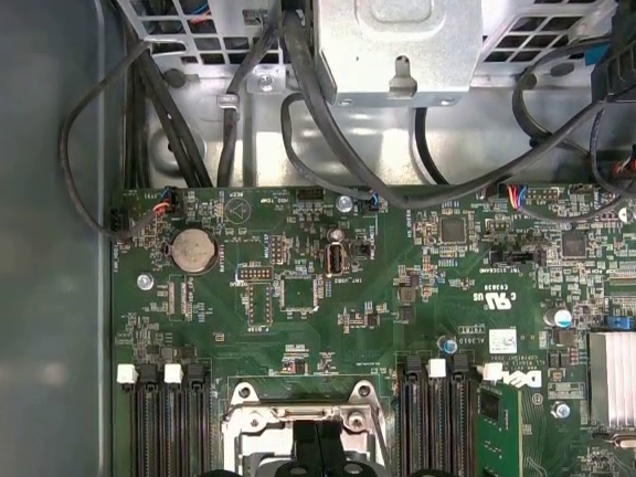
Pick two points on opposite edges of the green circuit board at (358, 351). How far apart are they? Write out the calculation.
Actual span ≈ 22.5 cm
Endpoints: (112, 347), (587, 355)
Span in the image = √((587 − 112)² + (355 − 347)²) = 475 px
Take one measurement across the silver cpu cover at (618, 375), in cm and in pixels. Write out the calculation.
Actual span ≈ 4.2 cm
Endpoints: (618, 332), (618, 427)
Span in the image = 427 − 332 = 95 px
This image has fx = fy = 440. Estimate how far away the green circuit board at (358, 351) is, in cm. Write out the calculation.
Depth = focal length × actual span ÷ span in the image = 440 × 22.5 ÷ 475 = 20.8 cm
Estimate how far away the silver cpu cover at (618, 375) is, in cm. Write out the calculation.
Depth = focal length × actual span ÷ span in the image = 440 × 4.2 ÷ 95 = 19.5 cm
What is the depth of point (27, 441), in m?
0.144
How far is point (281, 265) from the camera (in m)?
0.207
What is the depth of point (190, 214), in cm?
20.8
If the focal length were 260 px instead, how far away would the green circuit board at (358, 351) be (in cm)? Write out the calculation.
Depth = focal length × actual span ÷ span in the image = 260 × 22.5 ÷ 475 = 12.3 cm
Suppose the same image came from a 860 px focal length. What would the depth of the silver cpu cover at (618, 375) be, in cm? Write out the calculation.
Depth = focal length × actual span ÷ span in the image = 860 × 4.2 ÷ 95 = 38.0 cm
